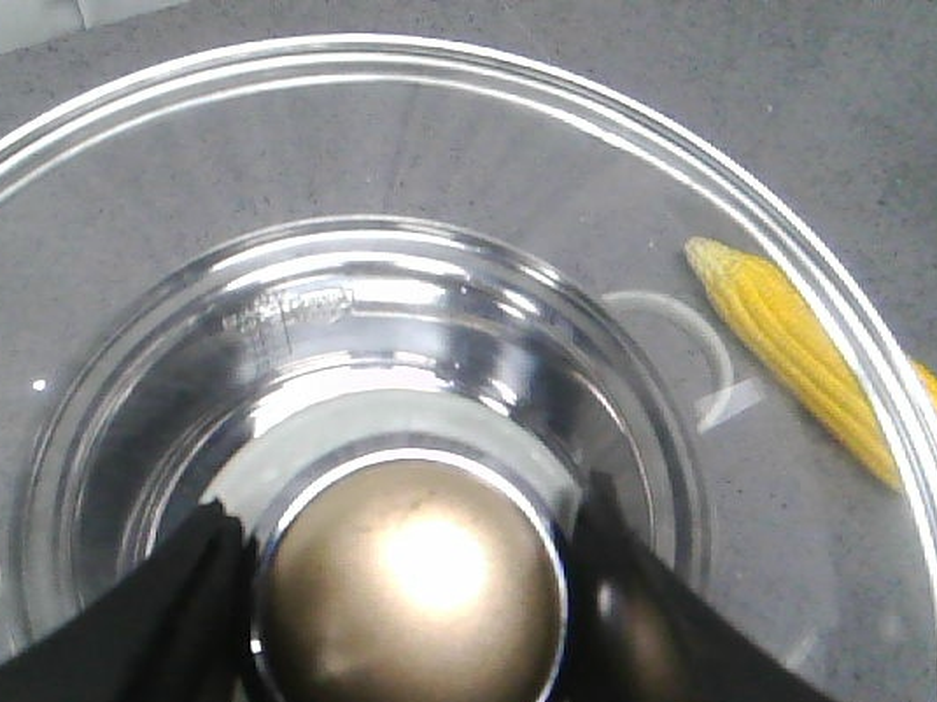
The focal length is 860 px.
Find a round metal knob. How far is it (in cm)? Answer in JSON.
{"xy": [415, 594], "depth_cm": 10.5}
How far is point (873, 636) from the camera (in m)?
0.412
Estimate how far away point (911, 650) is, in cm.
41.0
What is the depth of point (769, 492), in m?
0.448
